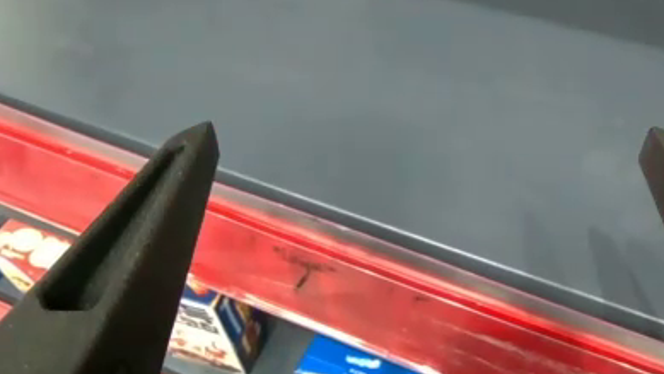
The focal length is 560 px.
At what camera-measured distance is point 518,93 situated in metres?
0.220

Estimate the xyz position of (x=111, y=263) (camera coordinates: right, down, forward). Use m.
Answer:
(-0.033, 0.011, 0.089)

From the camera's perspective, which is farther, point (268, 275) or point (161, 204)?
point (268, 275)

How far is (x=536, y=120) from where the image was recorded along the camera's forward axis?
0.692ft

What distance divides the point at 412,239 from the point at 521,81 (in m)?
0.087

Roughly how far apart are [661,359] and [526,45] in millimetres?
136

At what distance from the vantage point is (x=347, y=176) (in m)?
0.204

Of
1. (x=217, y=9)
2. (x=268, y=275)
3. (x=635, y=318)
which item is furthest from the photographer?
(x=217, y=9)

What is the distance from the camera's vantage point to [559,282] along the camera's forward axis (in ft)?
0.570

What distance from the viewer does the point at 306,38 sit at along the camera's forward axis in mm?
248

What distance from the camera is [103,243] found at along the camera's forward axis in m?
0.091

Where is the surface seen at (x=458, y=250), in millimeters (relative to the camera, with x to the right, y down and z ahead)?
(42, 21, 184)

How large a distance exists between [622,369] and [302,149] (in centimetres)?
13.0

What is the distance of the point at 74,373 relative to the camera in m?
0.071

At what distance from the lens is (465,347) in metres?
0.187

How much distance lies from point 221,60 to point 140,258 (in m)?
0.170

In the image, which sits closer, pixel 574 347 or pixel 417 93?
pixel 574 347

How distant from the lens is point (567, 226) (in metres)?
0.185

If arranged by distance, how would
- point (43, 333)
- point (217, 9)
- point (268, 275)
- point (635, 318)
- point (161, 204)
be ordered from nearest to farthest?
1. point (43, 333)
2. point (161, 204)
3. point (635, 318)
4. point (268, 275)
5. point (217, 9)

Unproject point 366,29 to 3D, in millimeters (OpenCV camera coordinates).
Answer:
(15, -71, 249)

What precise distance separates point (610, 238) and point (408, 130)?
82mm

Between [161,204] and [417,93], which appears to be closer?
[161,204]
